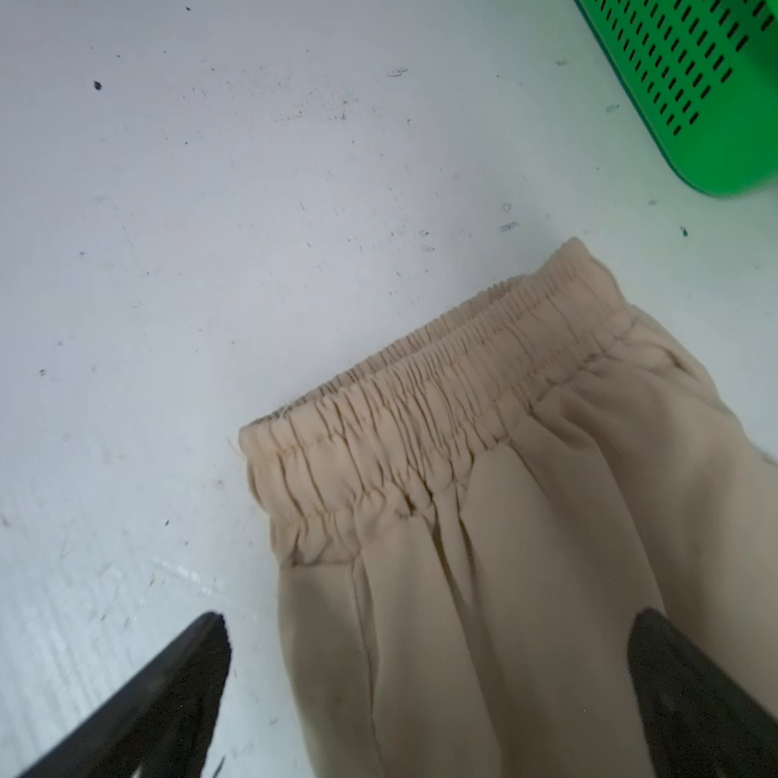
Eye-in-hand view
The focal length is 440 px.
Moving straight along its axis, the tool tip reaches the level of the beige shorts located at <522, 482> after 5.4 centimeters.
The approach depth from the fingertips to the ribbed waistband located at <358, 455> is about 5.4 centimeters.
The horizontal offset in the image from the tool tip to the beige shorts located at <522, 482> is 3.2 centimeters to the right.
Centering the tool tip on the green basket located at <765, 95> calls for a sideways translation of 15.2 centimeters to the right.
The ribbed waistband located at <358, 455> is positioned to the gripper's left.
